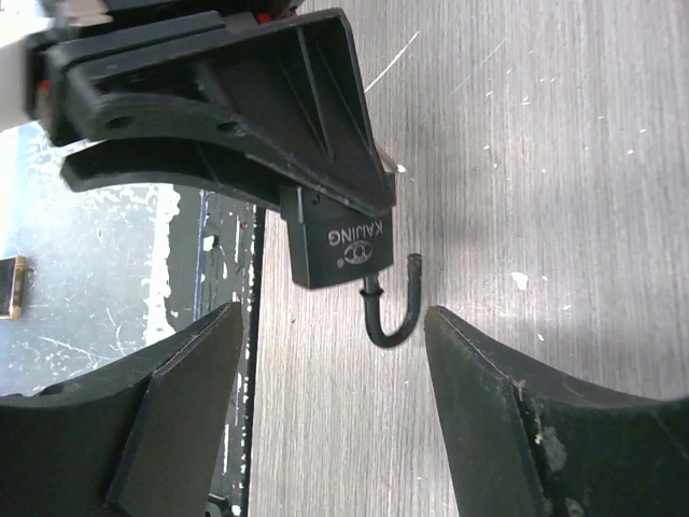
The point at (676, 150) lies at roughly 20.8 centimeters from the camera.
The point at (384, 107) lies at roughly 29.7 centimeters from the camera.
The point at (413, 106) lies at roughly 28.5 centimeters from the camera.
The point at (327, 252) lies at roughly 18.9 centimeters from the camera.
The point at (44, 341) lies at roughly 49.0 centimeters from the camera.
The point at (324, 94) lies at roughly 16.6 centimeters from the camera.
